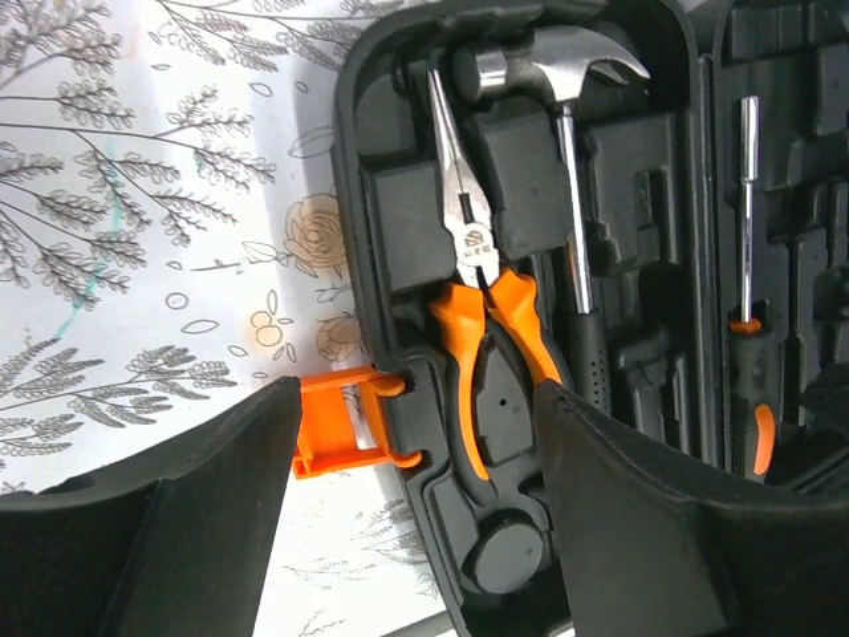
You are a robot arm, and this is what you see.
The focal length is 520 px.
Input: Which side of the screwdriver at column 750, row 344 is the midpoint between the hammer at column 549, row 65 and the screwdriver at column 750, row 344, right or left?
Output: left
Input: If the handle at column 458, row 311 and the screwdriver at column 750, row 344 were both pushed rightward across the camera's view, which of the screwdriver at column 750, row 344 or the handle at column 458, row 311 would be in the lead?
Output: the screwdriver
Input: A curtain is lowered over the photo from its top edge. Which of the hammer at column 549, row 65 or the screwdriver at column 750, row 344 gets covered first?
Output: the hammer
